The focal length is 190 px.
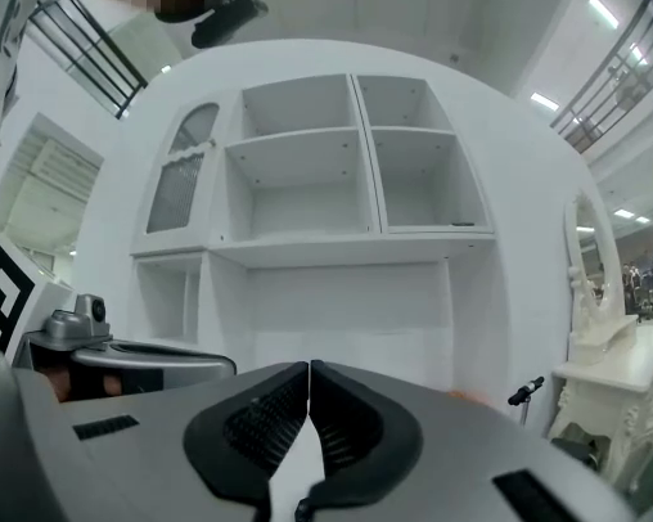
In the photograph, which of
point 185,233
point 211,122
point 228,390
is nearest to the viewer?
point 228,390

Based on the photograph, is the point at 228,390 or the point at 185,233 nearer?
the point at 228,390

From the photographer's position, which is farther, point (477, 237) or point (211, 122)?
point (211, 122)

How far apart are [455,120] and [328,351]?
86.0 centimetres

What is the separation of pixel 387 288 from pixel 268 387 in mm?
615

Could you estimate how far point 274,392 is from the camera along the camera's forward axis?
0.229 ft

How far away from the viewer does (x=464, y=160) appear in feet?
1.503

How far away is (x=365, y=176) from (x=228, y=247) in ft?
1.221

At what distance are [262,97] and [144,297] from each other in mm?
797

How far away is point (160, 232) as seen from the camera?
41.0cm

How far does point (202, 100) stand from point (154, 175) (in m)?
0.359

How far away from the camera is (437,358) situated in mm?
575

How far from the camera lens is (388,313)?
2.034ft

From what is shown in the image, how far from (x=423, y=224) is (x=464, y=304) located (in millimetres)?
300

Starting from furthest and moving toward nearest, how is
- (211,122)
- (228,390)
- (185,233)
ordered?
1. (211,122)
2. (185,233)
3. (228,390)

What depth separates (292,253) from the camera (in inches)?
19.64

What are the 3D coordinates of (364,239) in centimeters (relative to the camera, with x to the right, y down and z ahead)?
(8.1, -4.5, 41.3)

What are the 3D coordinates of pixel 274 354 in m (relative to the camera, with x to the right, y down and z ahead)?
(-0.171, 0.314, 0.598)

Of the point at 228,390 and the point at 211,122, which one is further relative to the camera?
the point at 211,122

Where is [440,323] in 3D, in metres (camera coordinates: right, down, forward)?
(0.389, 0.208, 0.602)

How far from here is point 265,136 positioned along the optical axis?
0.462m

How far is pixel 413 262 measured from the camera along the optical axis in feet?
2.139

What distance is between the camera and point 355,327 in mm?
613
